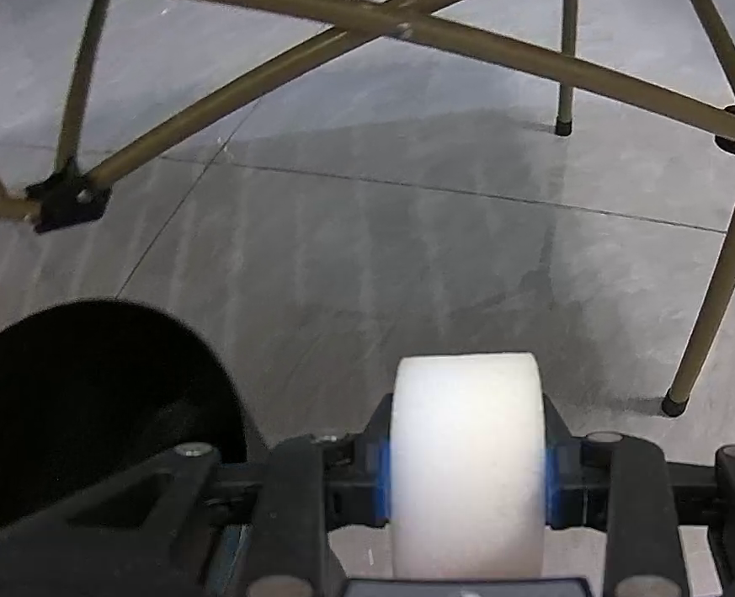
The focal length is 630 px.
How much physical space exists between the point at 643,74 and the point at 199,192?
693mm

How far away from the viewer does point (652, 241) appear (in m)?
0.654

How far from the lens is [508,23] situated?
1.024 m

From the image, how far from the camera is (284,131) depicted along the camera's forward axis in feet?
2.869

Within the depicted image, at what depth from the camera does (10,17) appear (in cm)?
151.3

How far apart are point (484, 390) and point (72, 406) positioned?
34.2 centimetres

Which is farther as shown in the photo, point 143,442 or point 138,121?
point 138,121

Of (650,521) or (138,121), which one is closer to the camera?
(650,521)

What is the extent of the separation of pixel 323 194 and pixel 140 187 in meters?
0.283

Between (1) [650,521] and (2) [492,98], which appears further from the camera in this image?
(2) [492,98]

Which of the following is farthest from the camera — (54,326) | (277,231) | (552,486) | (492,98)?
(492,98)

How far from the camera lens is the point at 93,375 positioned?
0.363 m

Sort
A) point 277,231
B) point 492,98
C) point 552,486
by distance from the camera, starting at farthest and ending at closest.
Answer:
point 492,98 → point 277,231 → point 552,486

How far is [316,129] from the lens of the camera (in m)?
0.869

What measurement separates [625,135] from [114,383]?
27.94 inches

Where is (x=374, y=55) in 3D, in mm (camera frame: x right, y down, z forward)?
(3, -403, 991)

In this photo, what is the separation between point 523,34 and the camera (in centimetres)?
99.0

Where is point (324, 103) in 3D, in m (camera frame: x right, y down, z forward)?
(-0.070, -0.289, 0.909)

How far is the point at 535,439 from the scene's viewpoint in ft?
0.350

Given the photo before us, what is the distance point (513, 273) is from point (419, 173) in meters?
0.201

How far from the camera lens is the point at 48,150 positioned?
958 mm

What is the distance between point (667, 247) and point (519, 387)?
24.37 inches

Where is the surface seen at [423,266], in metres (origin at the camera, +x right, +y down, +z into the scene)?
(0.060, -0.035, 0.680)
